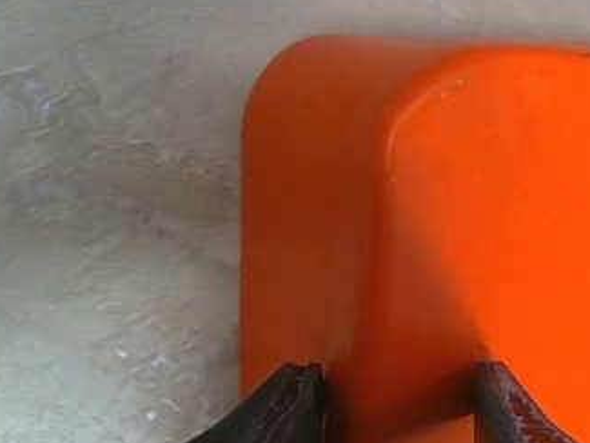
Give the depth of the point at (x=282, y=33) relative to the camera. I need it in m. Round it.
approximately 0.18 meters
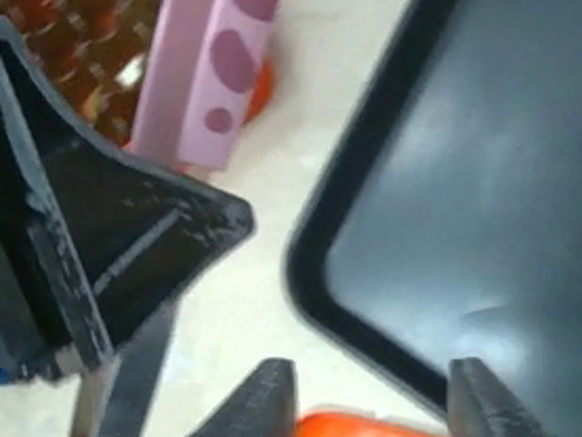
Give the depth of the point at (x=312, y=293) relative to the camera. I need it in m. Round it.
approximately 0.53 meters
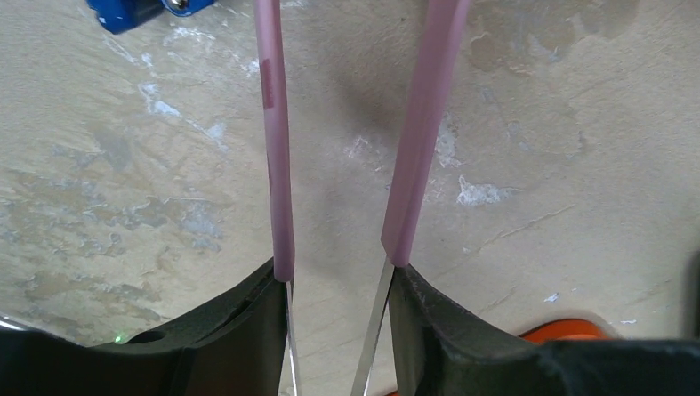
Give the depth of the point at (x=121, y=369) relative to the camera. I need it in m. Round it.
approximately 0.04 meters
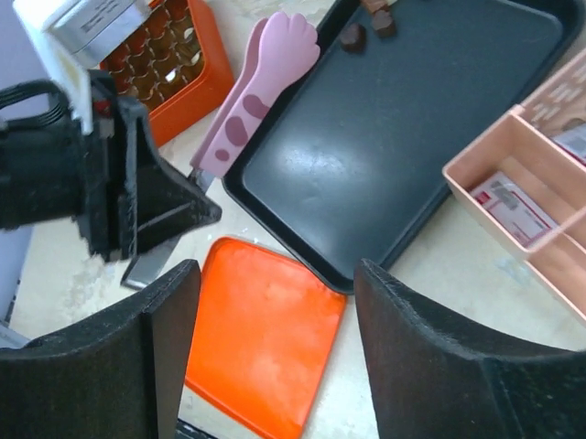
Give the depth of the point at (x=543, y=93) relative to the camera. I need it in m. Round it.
approximately 0.29 meters
